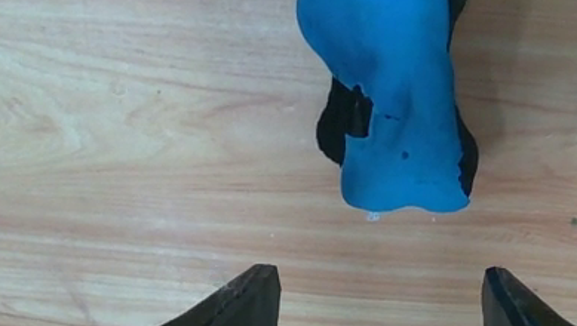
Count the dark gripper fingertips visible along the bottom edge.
two

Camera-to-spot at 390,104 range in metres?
0.157 metres

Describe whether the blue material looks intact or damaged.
The blue material looks damaged, with holes and ragged edges.

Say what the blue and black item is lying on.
a wood-grain surface

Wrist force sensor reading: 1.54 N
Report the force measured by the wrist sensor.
1.54 N

